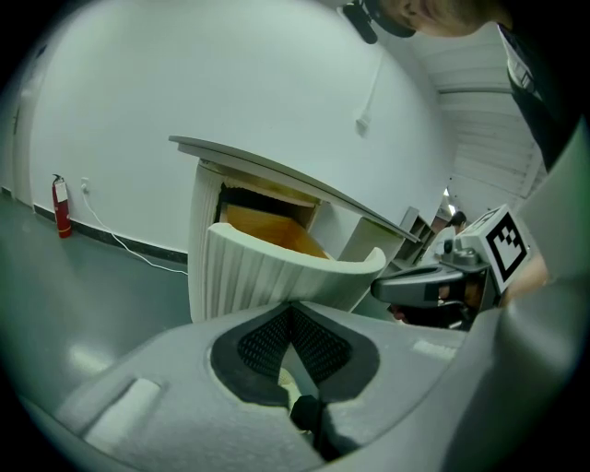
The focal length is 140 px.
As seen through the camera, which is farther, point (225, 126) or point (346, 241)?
point (346, 241)

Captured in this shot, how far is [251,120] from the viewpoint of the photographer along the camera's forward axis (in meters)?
0.585

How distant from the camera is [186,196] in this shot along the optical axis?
0.649 meters

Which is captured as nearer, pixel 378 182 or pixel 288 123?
pixel 288 123

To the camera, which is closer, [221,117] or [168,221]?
[221,117]

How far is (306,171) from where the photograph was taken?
79.8cm

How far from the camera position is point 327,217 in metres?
1.010

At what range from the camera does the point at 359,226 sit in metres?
0.763

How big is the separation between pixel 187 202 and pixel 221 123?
46.7cm

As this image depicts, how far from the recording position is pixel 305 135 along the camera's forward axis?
70.2 cm

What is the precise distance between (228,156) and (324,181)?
0.794m

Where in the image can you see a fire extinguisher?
(61,205)

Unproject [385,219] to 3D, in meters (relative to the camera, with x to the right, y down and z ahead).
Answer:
(0.317, -0.052, 0.437)

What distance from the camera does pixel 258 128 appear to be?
617 millimetres

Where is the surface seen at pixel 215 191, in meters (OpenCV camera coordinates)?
(-0.166, -0.090, 0.258)

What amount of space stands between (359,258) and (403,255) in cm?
143.6

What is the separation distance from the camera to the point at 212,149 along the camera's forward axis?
15.3cm

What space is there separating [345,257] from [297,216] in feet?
1.696
